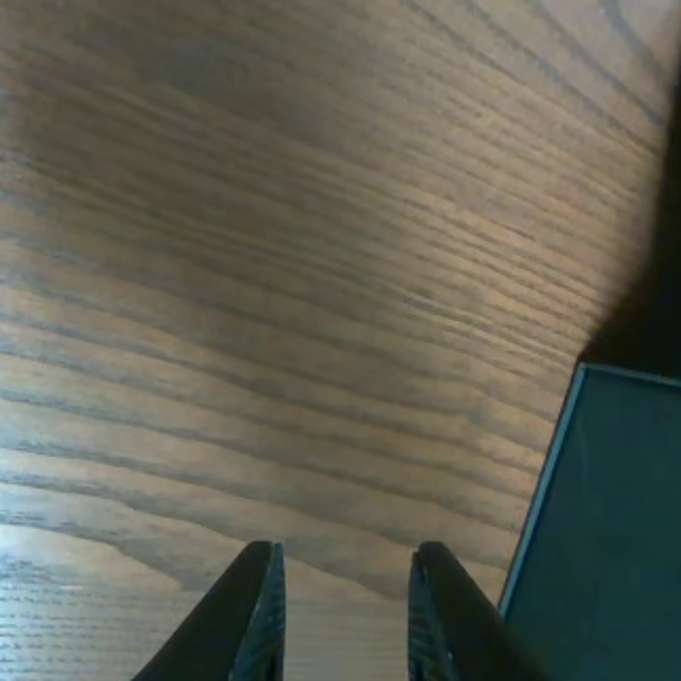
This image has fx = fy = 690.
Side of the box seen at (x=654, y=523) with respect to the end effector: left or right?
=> right
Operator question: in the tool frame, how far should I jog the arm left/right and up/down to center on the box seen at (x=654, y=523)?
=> right: 106 millimetres, down: 87 millimetres
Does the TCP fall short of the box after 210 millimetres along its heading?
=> no
